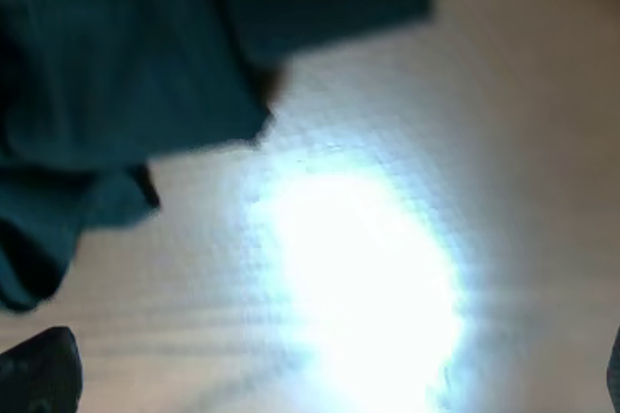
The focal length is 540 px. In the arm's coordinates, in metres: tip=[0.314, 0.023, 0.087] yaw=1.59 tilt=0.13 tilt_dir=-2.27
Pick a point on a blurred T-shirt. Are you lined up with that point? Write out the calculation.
Blurred T-shirt: pixel (17, 94)
Spot straight below the gripper: (369, 179)
Error right in the image ≈ -0.104 m
Error up in the image ≈ 0.033 m
Image right, in the arm's axes = (cos(yaw), sin(yaw)) = (cos(1.59), sin(1.59)) = (-0.019, 1.000)
Image up, in the arm's axes = (-sin(yaw), cos(yaw)) = (-1.000, -0.019)
Move = error right × image right + error up × image up = -0.104 × (-0.019, 1.000) + 0.033 × (-1.000, -0.019) = (-0.031, -0.105) m
New position = tip + move = (0.314, 0.023) + (-0.031, -0.105) = (0.283, -0.082) m
Length of the move = √((-0.031)² + (-0.105)²) = 0.109 m
Lined up (within 0.02 m)? 0.109 ≥ 0.02, so no
